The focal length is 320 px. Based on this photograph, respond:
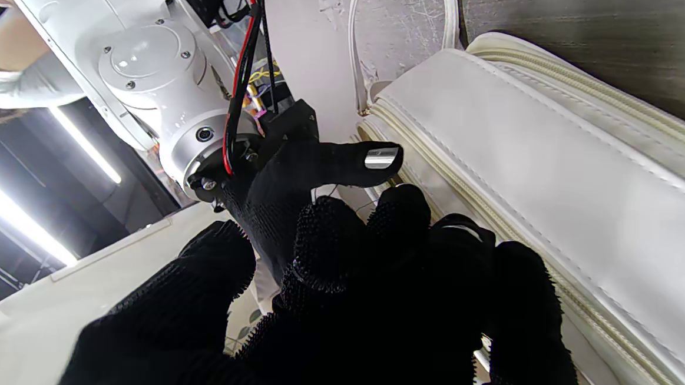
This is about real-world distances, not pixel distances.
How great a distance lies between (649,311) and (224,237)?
15.5cm

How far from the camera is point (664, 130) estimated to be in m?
0.135

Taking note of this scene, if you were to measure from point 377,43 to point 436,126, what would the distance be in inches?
7.25

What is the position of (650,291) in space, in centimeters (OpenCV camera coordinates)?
(11.2, 3.6, 11.9)

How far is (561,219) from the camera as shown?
14.2cm

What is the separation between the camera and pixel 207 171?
0.231 m

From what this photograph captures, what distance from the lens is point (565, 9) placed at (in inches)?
6.20

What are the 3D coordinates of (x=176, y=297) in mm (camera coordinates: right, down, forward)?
(-46, 29, 86)

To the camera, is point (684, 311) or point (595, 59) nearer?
point (684, 311)

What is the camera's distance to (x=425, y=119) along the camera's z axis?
0.199 m

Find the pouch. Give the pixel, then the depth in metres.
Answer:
(550, 175), 0.149 metres

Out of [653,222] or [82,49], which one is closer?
[653,222]

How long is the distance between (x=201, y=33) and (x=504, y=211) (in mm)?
263

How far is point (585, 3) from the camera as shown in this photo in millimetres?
149

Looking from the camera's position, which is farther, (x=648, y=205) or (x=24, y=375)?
(x=24, y=375)

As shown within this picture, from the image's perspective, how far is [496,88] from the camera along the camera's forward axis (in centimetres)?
17.8

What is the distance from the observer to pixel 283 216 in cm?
19.3
